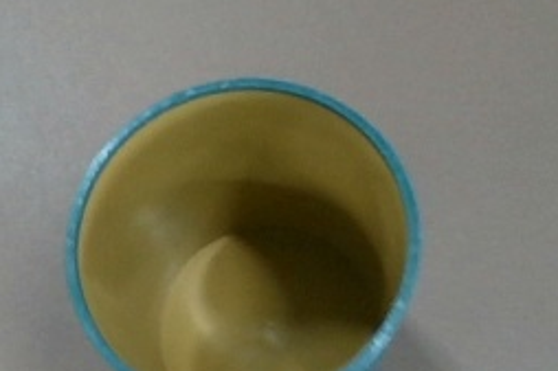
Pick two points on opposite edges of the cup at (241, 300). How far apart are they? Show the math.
Physical span ≈ 7.9 cm
Endpoints: (73, 216), (375, 367)
Span in the image = √((375 − 73)² + (367 − 216)²) = 338 px
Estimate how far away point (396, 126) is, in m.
0.306
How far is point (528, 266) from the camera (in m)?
0.281
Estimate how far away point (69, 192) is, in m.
0.319
